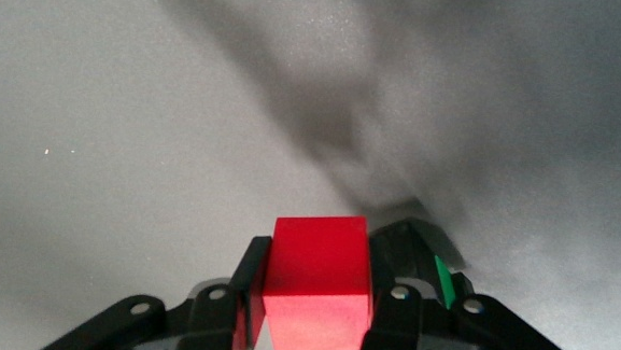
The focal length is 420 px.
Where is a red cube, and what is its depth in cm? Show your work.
Location: (316, 290)
Edge pixels: (265, 284), (370, 284)
Size in the image = 370 - 265 = 105 px
Physical size ≈ 3.3 cm
Distance = focal length · physical size / size in the image = 420 · 3.3 / 105 = 13.2 cm
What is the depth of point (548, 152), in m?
0.191
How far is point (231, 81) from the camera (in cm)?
17.2
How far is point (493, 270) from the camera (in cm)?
24.8
